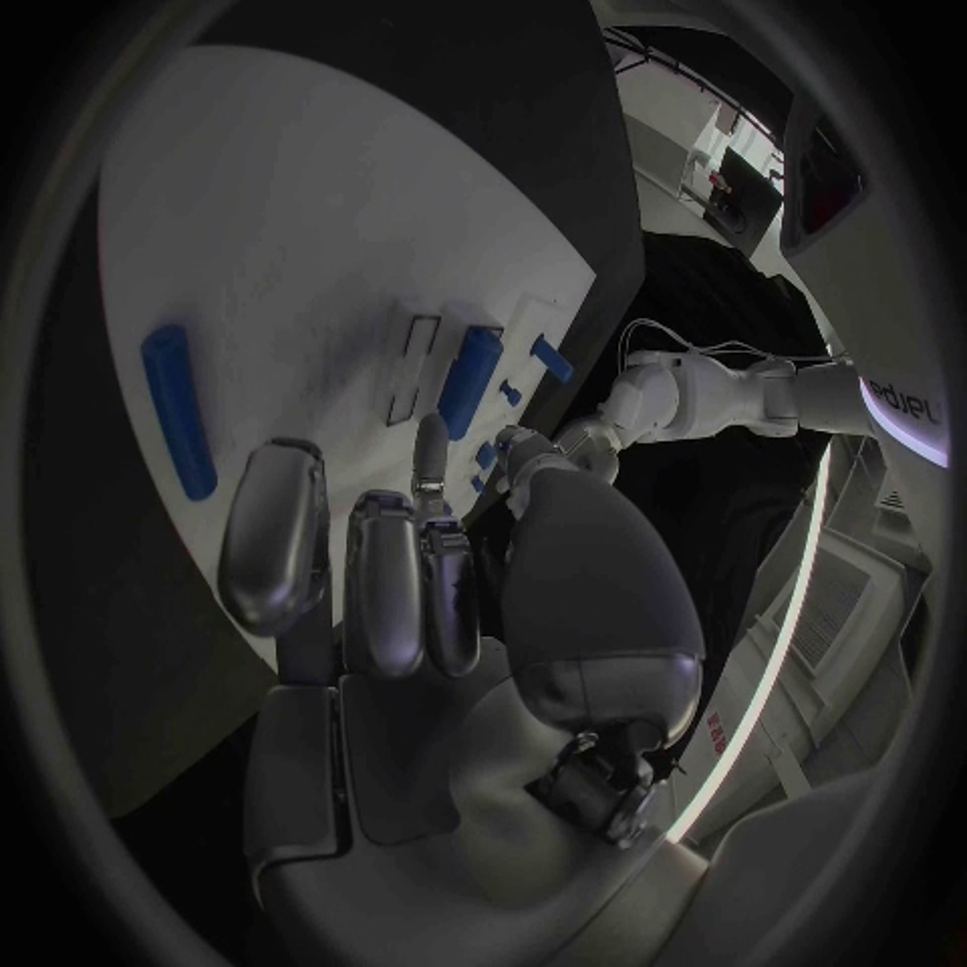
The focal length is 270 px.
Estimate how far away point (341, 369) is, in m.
0.110
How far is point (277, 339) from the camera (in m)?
0.078
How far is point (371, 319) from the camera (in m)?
0.107
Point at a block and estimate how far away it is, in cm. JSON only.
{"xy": [468, 381], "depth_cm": 15.4}
